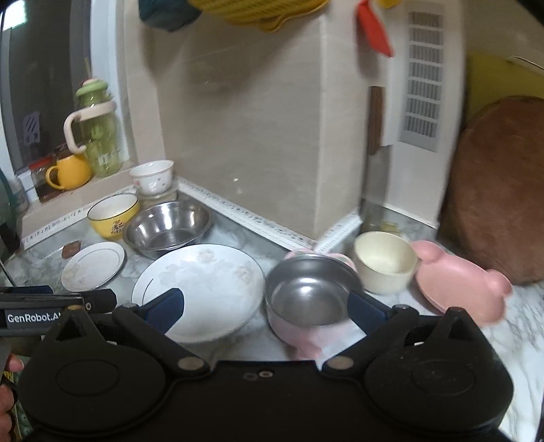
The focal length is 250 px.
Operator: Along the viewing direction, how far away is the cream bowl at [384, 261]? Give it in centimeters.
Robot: 40.6 centimeters.
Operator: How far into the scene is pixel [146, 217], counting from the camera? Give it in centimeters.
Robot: Estimated at 51.7 centimeters.
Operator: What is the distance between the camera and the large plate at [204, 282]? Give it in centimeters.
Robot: Close to 40.2 centimeters.
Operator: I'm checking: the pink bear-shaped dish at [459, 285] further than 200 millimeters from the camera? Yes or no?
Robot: yes
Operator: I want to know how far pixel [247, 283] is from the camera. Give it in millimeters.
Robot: Roughly 397 millimeters.
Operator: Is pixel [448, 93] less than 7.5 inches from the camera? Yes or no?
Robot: no
